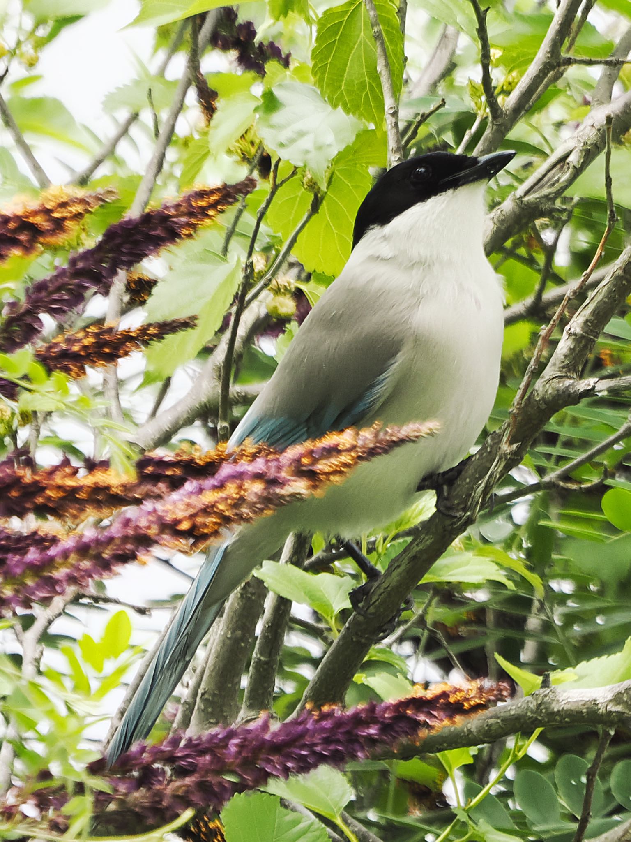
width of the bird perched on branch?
0.082 m.
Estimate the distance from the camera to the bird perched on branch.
0.575 m.
